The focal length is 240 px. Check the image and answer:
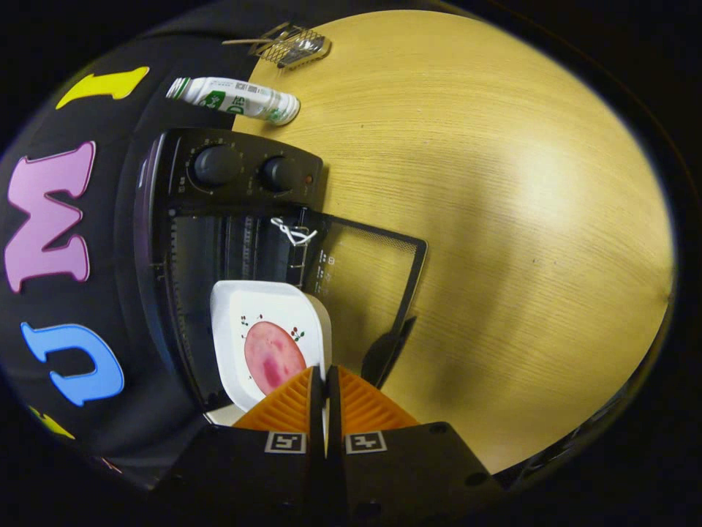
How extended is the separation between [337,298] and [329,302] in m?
0.015

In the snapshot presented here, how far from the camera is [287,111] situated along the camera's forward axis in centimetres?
26.7

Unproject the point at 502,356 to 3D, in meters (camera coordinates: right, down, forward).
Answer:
(0.155, 0.103, 0.189)

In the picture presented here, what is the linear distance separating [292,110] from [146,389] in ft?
2.852

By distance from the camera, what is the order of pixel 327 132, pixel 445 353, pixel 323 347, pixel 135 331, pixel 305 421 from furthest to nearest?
pixel 135 331
pixel 327 132
pixel 445 353
pixel 323 347
pixel 305 421

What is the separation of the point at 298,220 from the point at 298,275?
2.64 inches

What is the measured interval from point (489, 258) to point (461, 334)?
8.9 centimetres

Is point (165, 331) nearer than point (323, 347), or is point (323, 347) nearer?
point (323, 347)

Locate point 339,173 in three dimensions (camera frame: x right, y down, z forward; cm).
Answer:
(-1.1, -12.0, 26.2)

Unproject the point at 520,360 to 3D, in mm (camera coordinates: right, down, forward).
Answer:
(175, 108, 178)

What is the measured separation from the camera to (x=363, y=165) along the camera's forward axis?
24.4cm

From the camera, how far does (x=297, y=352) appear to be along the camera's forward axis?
0.161m

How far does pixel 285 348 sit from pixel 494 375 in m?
0.214

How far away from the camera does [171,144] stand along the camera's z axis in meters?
0.114

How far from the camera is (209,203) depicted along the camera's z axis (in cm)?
16.4

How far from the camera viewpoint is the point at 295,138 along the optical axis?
28.9 centimetres

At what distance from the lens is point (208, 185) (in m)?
0.153

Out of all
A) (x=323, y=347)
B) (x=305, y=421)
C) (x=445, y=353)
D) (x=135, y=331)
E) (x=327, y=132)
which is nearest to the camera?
(x=305, y=421)

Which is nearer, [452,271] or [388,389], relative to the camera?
[452,271]

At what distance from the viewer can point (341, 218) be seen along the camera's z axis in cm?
23.0

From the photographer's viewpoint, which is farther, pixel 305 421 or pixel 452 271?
pixel 452 271

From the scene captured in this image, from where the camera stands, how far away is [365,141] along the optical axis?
0.778ft

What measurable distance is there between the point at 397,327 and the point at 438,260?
0.084 metres
